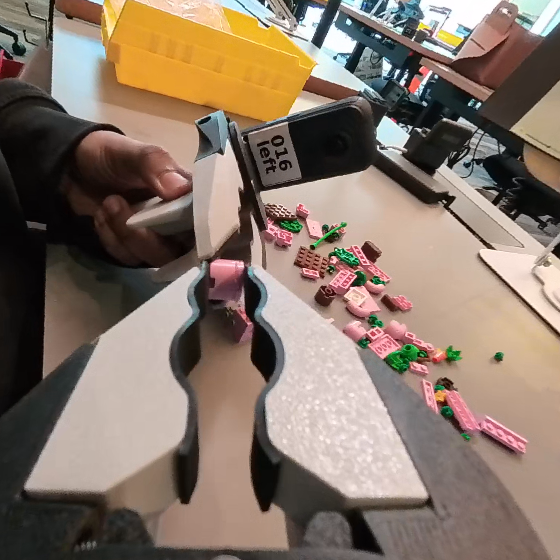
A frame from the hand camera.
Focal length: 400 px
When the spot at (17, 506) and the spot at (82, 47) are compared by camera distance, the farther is the spot at (82, 47).
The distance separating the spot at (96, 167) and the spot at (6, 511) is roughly 22.5 cm.
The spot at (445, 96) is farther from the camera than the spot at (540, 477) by 211.5 cm.
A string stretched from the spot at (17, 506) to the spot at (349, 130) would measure 25.8 cm.
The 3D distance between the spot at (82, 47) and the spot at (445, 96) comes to 225.3 cm.
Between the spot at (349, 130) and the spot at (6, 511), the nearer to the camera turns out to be the spot at (6, 511).
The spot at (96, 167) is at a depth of 24.0 cm.
